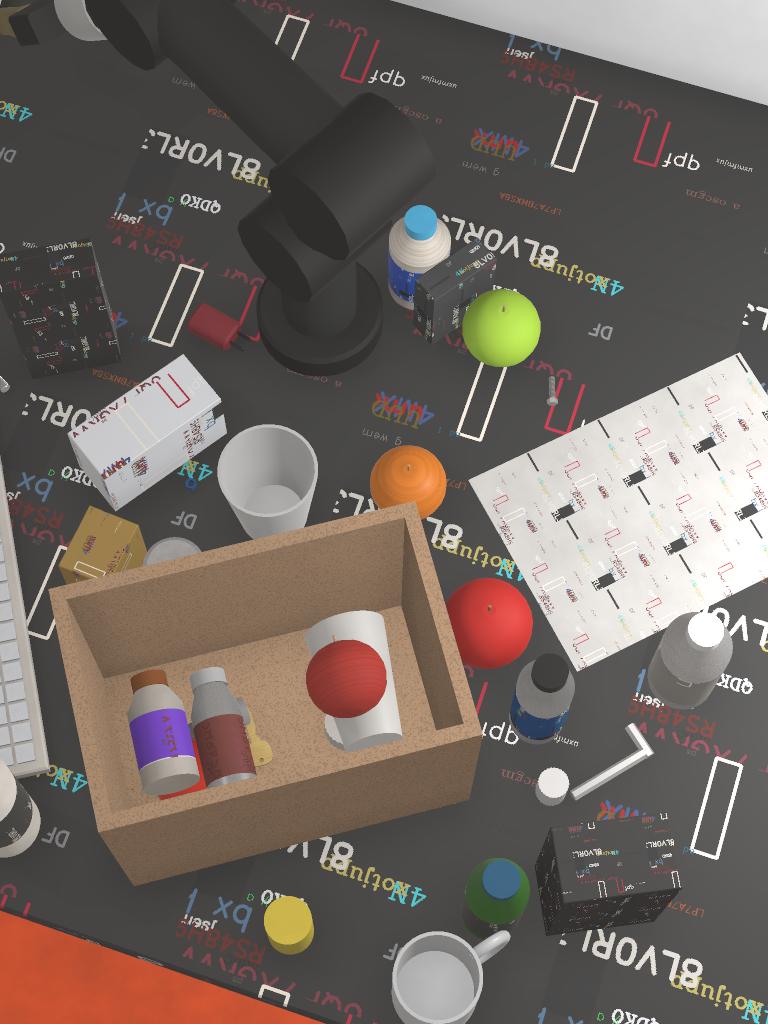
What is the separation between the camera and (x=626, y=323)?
5.873 feet

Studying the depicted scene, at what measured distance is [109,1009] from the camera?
2193mm

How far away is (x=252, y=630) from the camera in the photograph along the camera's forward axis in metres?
1.635

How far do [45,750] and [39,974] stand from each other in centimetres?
69.5

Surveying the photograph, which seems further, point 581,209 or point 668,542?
point 581,209

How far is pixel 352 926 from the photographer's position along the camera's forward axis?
1.573 meters

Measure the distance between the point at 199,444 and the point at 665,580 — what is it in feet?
1.478

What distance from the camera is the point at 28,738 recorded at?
161.6 centimetres

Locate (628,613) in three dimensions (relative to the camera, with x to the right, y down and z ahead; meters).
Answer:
(0.223, 0.093, 1.679)

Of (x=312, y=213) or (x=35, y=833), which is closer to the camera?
(x=312, y=213)

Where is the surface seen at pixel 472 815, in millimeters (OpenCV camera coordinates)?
(77, 265, 1609)

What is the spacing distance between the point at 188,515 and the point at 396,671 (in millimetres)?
246

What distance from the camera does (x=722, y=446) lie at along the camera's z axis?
174.1 cm

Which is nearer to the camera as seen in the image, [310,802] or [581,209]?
[310,802]

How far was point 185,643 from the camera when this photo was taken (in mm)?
1620

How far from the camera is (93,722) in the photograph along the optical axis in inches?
56.18

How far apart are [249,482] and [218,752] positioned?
0.295 m
